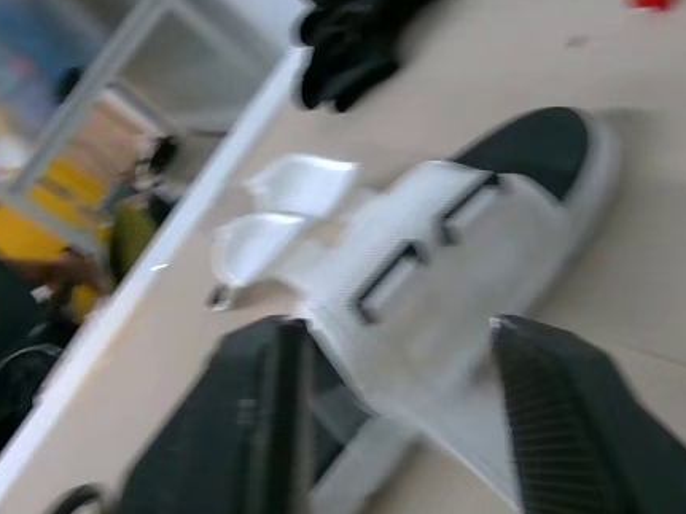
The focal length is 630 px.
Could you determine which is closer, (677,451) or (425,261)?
(677,451)

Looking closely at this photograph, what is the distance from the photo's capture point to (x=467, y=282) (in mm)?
226

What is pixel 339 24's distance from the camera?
52.0cm

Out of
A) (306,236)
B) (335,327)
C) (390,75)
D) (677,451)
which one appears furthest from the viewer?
(390,75)

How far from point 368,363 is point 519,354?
13.3 centimetres

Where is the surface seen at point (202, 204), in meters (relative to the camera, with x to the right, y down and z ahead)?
(-0.164, -0.060, 0.733)

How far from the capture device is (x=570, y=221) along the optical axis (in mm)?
239

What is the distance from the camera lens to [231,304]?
46.8 centimetres

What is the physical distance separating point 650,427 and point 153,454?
53 millimetres

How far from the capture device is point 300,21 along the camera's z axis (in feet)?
1.875

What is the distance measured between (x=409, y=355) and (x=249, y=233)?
146mm

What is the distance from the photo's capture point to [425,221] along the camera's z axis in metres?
0.220

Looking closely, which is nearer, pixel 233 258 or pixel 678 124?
pixel 678 124

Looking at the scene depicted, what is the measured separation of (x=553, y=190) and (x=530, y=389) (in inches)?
6.89

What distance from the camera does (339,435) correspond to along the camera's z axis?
0.234 meters

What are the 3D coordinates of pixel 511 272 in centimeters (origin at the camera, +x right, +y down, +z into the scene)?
(6.2, 0.6, 23.2)

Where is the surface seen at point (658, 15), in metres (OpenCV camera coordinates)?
(0.144, -0.111, 0.289)

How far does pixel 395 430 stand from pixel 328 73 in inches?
14.46

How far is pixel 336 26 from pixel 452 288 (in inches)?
14.15

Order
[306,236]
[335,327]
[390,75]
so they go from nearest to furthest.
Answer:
[335,327] → [306,236] → [390,75]

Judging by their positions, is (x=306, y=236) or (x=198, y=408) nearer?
(x=198, y=408)

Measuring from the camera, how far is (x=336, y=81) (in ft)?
1.728

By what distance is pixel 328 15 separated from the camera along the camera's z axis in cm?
54.6
